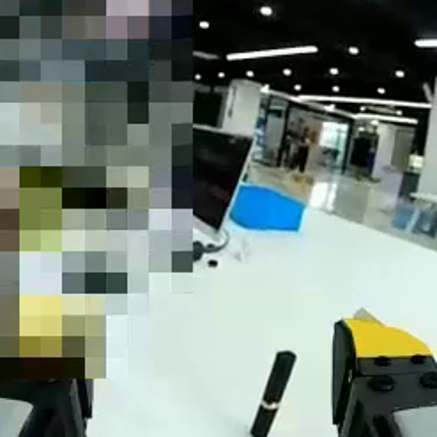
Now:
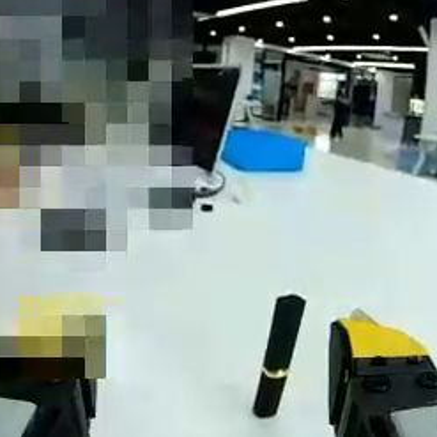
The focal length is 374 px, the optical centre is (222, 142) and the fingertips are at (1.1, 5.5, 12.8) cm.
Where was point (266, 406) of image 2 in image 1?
[261, 429]
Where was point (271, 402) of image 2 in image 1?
[265, 427]
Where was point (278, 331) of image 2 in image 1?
[275, 375]
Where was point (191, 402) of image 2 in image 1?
[200, 425]
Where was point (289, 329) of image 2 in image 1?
[283, 374]
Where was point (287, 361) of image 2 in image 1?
[279, 397]
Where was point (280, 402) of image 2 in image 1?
[271, 429]
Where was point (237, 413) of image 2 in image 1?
[235, 434]
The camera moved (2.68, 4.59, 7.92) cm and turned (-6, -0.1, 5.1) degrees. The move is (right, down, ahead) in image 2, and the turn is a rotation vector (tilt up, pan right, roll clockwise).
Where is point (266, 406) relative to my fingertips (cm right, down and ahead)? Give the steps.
Same point in image 1: (261, 429)
Lens distortion: too large to triangulate
Estimated depth ≈ 20.3 cm
Right of the camera ≈ 2.9 cm
Down from the camera ≈ 17.5 cm
Offset = (right, down, depth) - fingertips = (2.9, 17.5, 20.3) - (1.1, 5.5, 12.8) = (1.8, 12.0, 7.5) cm
If I closed now, would that point be between the fingertips? no
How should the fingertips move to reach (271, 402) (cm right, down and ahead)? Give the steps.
Same point in image 1: (265, 427)
Lens distortion: too large to triangulate
Estimated depth ≈ 20.2 cm
Right of the camera ≈ 3.3 cm
Down from the camera ≈ 17.1 cm
Offset = (right, down, depth) - fingertips = (3.3, 17.1, 20.2) - (1.1, 5.5, 12.8) = (2.2, 11.6, 7.4) cm
If I closed now, would that point be between the fingertips? no
